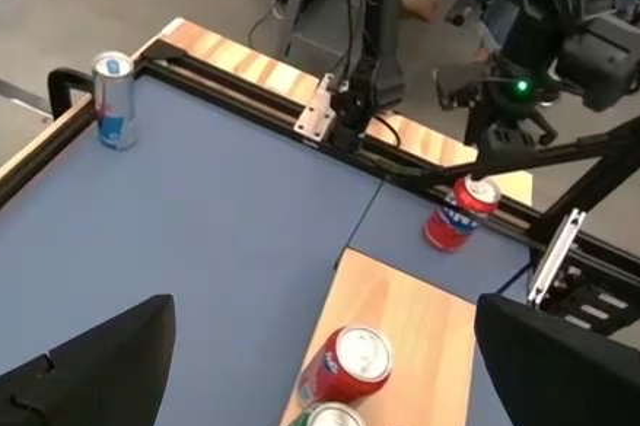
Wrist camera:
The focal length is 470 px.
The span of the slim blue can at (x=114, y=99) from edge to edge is 52 millimetres.
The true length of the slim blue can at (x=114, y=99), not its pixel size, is 139 millimetres.
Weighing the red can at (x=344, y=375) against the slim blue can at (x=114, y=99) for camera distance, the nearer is the red can.
